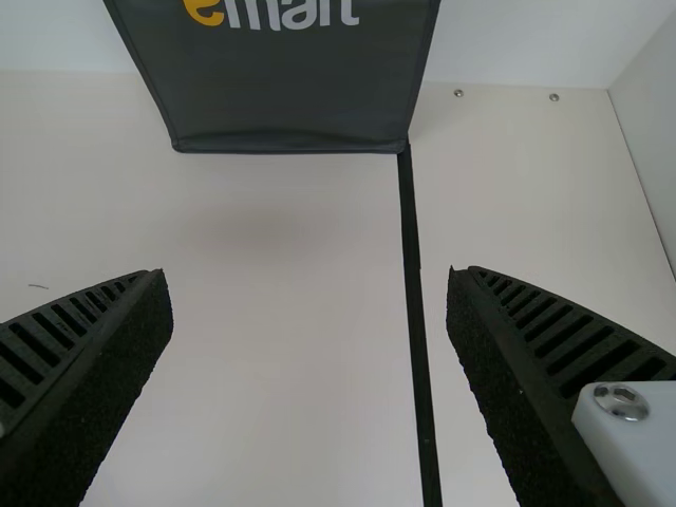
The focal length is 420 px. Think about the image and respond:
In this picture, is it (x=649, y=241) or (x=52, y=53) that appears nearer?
(x=649, y=241)

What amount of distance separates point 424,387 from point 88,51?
599mm

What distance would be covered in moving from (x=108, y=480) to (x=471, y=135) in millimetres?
567

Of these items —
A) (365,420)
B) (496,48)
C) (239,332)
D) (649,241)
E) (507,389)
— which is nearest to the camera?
(507,389)

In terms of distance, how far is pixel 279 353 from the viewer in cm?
42.7

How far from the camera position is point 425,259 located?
1.573 feet

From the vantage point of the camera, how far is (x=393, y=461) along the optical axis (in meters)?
0.389

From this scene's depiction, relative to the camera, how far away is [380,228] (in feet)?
1.620

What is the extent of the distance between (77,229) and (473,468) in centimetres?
49.6

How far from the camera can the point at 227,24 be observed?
35.9cm

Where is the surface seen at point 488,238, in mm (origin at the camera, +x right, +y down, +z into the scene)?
(179, -18, 496)

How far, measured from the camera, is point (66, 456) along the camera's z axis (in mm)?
69

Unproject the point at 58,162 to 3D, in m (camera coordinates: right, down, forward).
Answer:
(-0.351, -0.114, 0.514)

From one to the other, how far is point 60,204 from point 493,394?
550 mm

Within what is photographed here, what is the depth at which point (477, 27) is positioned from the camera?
1.722 ft

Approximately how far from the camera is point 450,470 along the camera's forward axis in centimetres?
38.8

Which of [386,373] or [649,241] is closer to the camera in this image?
[386,373]

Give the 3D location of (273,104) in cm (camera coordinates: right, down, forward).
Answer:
(-7.2, -16.3, 45.4)

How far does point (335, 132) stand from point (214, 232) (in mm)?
188

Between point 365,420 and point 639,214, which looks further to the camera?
point 639,214

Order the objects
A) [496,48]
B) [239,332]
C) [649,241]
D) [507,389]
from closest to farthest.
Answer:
[507,389] < [239,332] < [649,241] < [496,48]

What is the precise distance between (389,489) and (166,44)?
0.463m

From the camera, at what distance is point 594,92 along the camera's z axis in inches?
23.98
